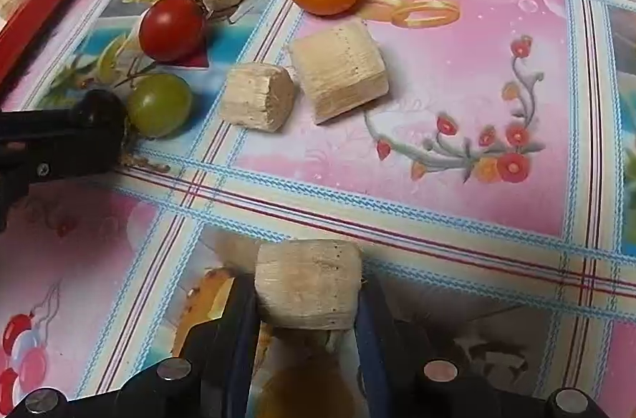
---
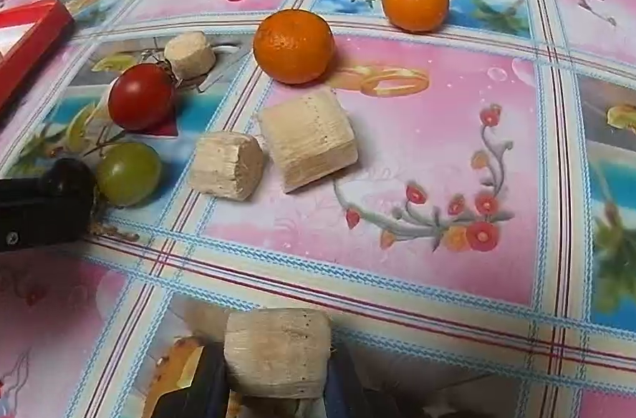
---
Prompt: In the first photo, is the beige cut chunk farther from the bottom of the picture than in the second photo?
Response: yes

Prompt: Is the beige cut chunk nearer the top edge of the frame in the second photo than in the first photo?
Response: no

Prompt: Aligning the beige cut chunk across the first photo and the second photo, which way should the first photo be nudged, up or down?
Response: down

